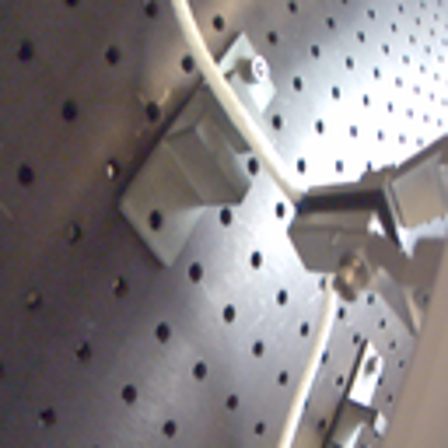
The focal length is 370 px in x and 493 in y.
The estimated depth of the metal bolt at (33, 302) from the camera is 127mm.
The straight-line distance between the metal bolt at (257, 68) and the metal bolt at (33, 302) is 127mm.
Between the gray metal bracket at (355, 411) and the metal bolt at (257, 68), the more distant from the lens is the gray metal bracket.
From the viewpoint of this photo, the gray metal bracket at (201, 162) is 139mm away.
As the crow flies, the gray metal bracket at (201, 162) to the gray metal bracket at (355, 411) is 173mm.
